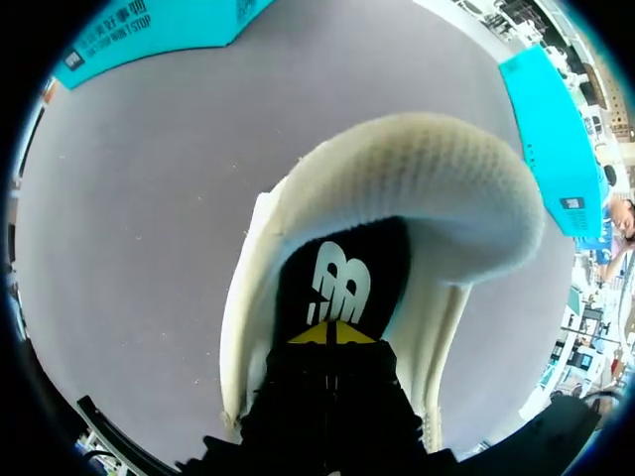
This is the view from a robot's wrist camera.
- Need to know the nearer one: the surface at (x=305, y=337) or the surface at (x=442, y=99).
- The surface at (x=305, y=337) is in front.
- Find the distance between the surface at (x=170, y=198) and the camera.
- 10.7 cm.
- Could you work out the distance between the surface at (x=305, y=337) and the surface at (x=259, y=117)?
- Around 13.8 cm, point to point.
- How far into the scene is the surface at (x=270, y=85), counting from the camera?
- I'd estimate 11.8 cm.
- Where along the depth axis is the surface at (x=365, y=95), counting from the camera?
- Maybe 13.6 cm.
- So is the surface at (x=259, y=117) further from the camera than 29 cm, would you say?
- No.
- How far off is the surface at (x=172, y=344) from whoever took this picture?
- It's roughly 10.9 cm from the lens.
